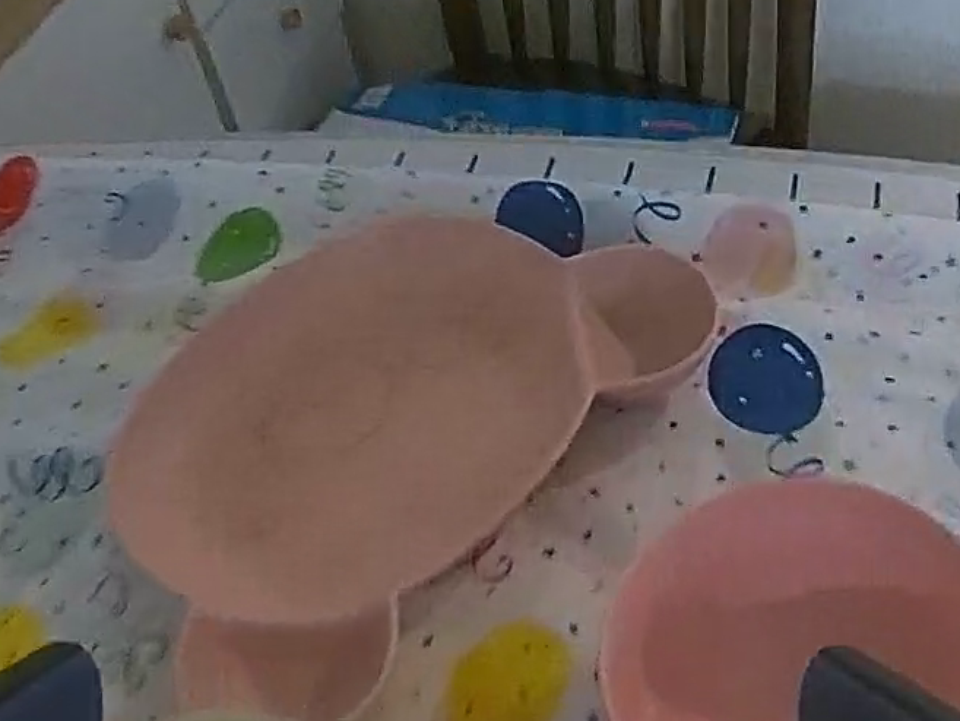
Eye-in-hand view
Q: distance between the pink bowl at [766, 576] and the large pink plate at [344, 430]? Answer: approx 18.3 cm
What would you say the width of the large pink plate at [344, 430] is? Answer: Around 19.7 cm across.
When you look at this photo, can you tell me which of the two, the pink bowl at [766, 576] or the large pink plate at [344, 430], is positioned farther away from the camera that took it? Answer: That's the large pink plate.
